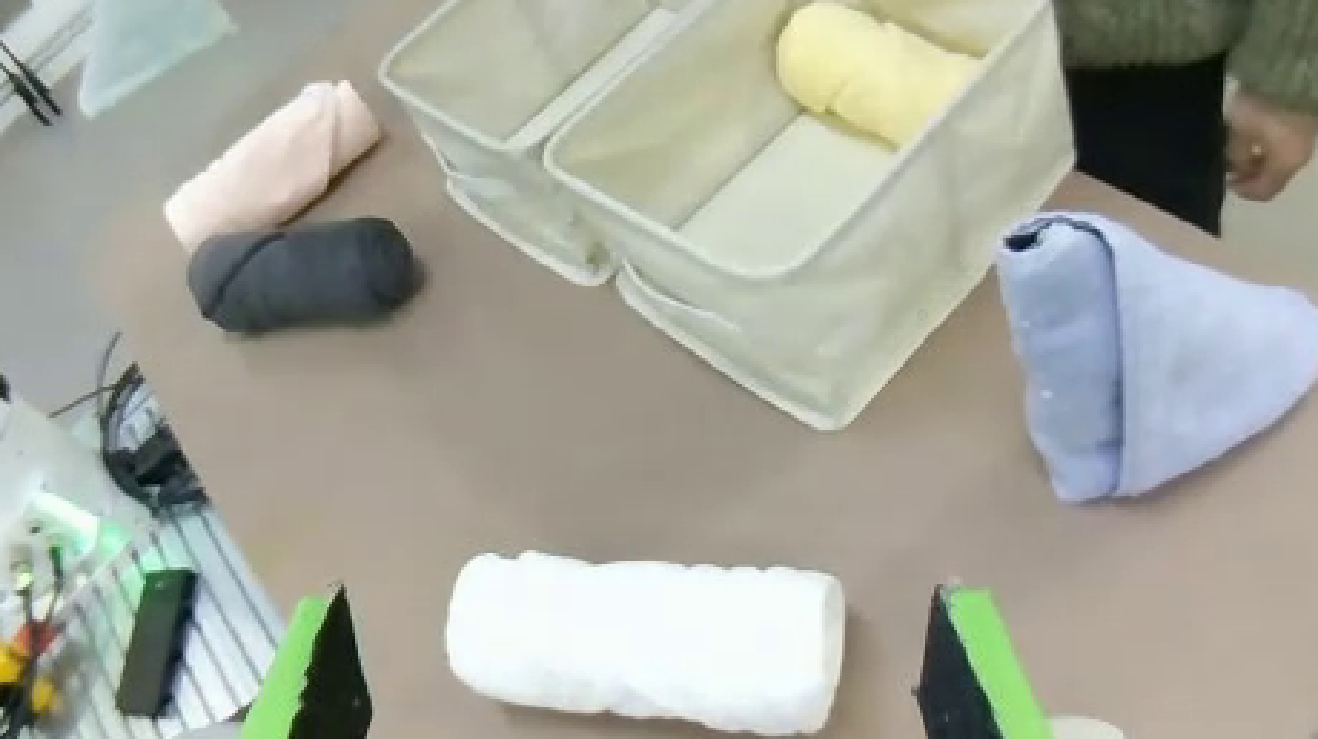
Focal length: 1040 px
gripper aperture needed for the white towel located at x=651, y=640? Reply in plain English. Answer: The real width of the white towel located at x=651, y=640 is roughly 3.2 inches.
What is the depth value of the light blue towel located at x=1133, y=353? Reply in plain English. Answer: The estimated depth of the light blue towel located at x=1133, y=353 from the camera is 17.2 inches.
